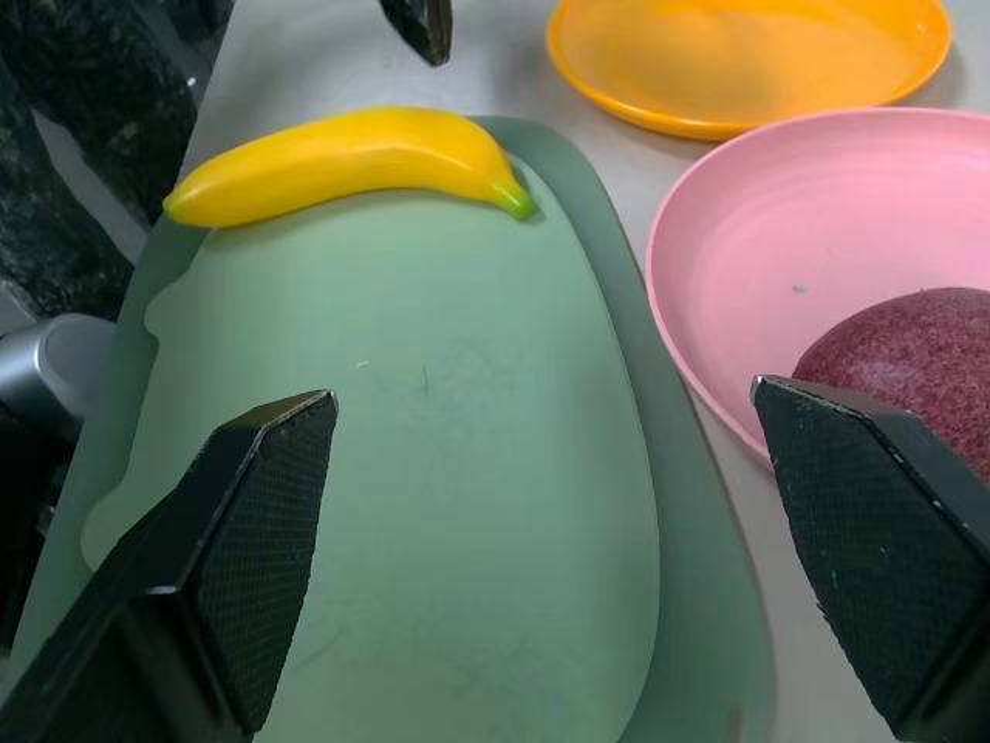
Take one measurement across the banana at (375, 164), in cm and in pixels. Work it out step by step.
Real span ≈ 13.8 cm
Edge pixels: (197, 169), (508, 162)
Span in pixels = √((508 - 197)² + (169 - 162)²) = 311 px
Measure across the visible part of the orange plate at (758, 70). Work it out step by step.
Real span ≈ 17.5 cm
Edge pixels: (560, 70), (936, 70)
Span in pixels = 936 - 560 = 376 px
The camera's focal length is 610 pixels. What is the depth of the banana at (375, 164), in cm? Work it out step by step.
Distance = focal length · real span / span in pixels = 610 · 13.8 / 311 = 27.1 cm
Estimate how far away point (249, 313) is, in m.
0.250
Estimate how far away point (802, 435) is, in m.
0.088
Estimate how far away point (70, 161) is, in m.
0.745
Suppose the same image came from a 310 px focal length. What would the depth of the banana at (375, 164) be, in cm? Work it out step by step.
Distance = focal length · real span / span in pixels = 310 · 13.8 / 311 = 13.8 cm
